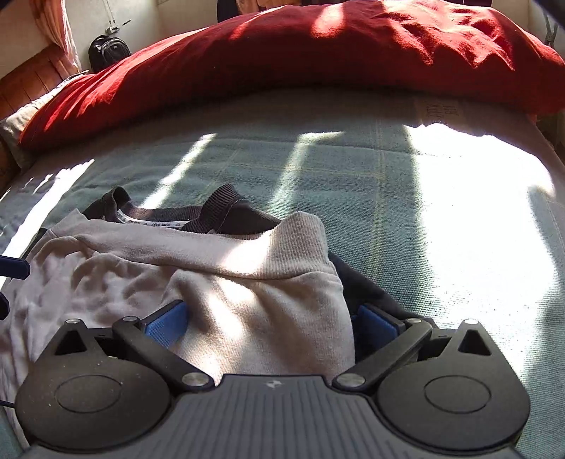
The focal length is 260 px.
Operator: Distance of the spot at x=87, y=356 from the lens (m)?
Robot: Looks like 0.055 m.
Operator: As seen in the photo, which lies farther from the camera: the spot at x=111, y=102 or the dark backpack located at x=108, y=49?
Robot: It's the dark backpack located at x=108, y=49.
Operator: Along the viewing direction, how far away is the spot at x=459, y=230 (m)?
Robot: The camera is 0.162 m from the spot at x=459, y=230.
Operator: how far the dark backpack located at x=108, y=49 from the spot at x=87, y=356
Answer in m.
Robot: My estimate is 2.054 m.
Operator: Could you estimate how far the spot at x=341, y=349 is from the camera (m)?
Robot: The spot at x=341, y=349 sits about 0.108 m away.
Operator: Less than 0.4 m from the camera: is that where the spot at x=430, y=192 is?
Robot: yes
Operator: What is the distance between the camera and the spot at x=376, y=154 (m)?
Robot: It's about 0.233 m away.
Operator: Report the depth value at the spot at x=168, y=276. Answer in m.
Robot: Somewhere near 0.154 m.
